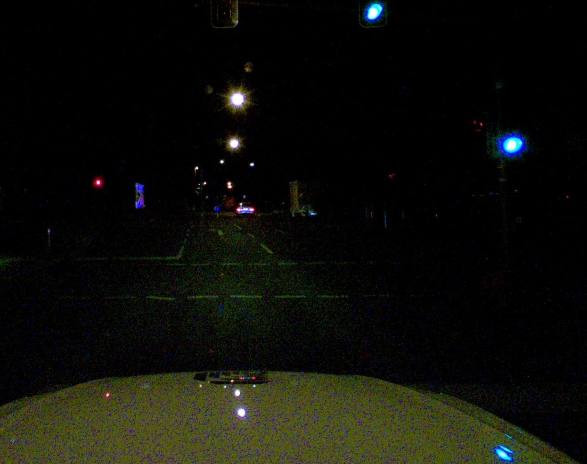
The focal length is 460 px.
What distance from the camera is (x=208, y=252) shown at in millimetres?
13679

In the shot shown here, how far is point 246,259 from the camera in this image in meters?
12.3

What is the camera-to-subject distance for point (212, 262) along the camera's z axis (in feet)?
37.4

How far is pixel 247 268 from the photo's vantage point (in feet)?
34.6

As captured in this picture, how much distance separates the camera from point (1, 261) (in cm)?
1068

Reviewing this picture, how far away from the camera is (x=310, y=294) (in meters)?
7.70
